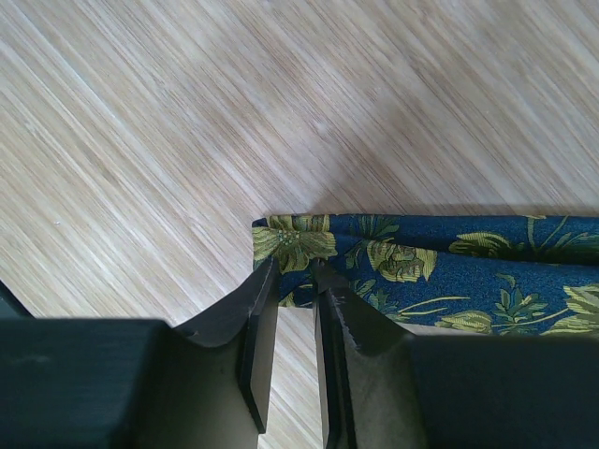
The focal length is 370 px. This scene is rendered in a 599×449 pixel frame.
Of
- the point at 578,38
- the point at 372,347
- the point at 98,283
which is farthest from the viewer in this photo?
the point at 98,283

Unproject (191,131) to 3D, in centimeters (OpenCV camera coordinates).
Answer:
(-4.7, -4.0, 15.6)

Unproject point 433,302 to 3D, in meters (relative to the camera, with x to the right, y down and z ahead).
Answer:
(0.049, 0.029, 0.134)

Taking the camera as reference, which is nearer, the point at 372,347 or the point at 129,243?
the point at 372,347

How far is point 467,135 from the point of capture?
127mm

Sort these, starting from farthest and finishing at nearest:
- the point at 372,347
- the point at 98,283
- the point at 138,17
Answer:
the point at 98,283 > the point at 138,17 > the point at 372,347

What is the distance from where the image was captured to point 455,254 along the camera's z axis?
0.13 m

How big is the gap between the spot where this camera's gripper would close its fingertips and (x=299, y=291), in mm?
10

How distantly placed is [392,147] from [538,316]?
7.8 centimetres

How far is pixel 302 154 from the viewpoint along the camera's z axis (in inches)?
5.72

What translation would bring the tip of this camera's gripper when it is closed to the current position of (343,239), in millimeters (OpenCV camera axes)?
(19, -12, -10)

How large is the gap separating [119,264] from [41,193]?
0.183 feet

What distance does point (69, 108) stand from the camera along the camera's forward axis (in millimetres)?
170

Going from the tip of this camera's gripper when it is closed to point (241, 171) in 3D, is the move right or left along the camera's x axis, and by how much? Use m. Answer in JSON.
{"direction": "left", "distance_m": 0.022}

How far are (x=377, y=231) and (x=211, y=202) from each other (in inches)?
2.89

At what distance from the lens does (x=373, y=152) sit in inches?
5.41

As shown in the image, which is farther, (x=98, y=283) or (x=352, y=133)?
(x=98, y=283)

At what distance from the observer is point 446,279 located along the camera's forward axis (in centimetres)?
13.0

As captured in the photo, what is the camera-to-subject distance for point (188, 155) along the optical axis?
0.16m

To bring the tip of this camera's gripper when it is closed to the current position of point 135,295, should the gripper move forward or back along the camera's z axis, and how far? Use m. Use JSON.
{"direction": "forward", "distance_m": 0.042}

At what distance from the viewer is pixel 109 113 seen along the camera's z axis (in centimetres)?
16.5

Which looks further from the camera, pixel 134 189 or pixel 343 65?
pixel 134 189

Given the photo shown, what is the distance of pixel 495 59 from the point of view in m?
0.12

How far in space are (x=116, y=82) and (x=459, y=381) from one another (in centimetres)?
17.6

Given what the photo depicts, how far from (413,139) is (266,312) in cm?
8.0

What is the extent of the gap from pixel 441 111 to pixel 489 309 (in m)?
0.07

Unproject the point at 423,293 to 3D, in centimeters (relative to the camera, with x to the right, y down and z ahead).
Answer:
(4.5, 2.5, 13.4)
